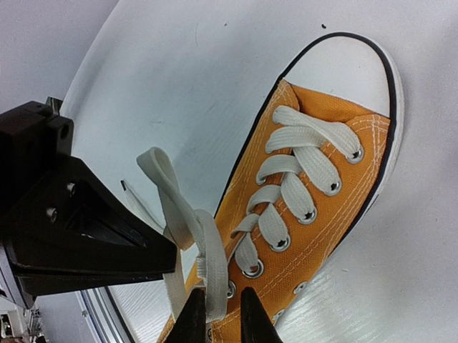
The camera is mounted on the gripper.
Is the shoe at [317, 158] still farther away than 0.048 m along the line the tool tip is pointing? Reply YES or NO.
NO

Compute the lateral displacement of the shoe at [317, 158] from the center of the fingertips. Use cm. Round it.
4 cm to the right

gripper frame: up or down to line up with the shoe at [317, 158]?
up

